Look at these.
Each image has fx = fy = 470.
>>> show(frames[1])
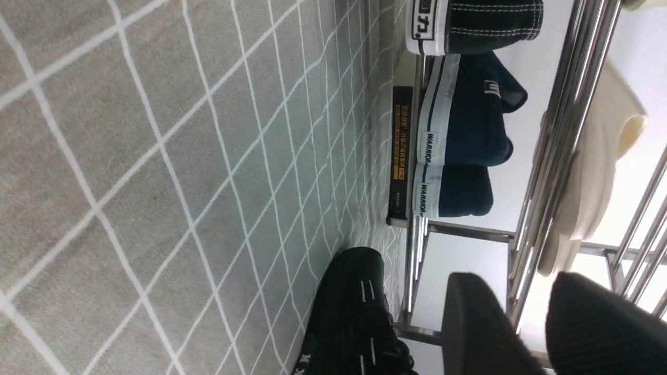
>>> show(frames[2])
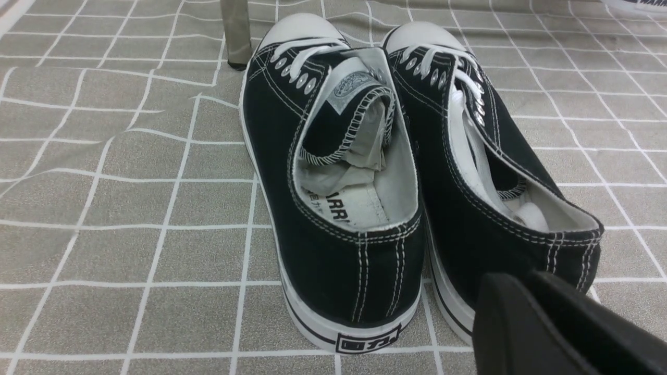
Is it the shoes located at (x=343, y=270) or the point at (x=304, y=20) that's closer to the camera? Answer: shoes located at (x=343, y=270)
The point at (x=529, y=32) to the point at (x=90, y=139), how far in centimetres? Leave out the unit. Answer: 42.2
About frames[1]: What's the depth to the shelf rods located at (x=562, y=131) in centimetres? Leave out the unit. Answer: 46.8
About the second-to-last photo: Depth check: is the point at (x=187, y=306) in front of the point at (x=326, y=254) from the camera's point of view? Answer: yep
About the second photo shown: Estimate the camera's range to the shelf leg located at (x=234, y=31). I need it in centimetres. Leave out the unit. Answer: 38.0
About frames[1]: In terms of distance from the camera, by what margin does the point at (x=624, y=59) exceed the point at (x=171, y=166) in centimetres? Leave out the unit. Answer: 58.5
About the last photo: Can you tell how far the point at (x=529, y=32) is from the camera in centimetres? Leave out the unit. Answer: 48.6
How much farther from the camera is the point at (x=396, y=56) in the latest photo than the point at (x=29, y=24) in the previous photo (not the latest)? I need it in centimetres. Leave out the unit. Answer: 20.0
